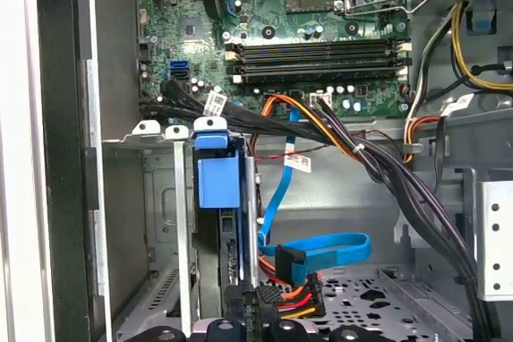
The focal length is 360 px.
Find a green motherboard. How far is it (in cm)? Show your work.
Pixel: (279, 22)
Edges: (139, 31), (407, 31)
Size in the image = 407 - 139 = 268 px
Actual size ≈ 24.5 cm
Distance = focal length · actual size / size in the image = 360 · 24.5 / 268 = 32.9 cm
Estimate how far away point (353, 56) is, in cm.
31.3
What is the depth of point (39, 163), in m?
0.358
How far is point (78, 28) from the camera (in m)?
0.177
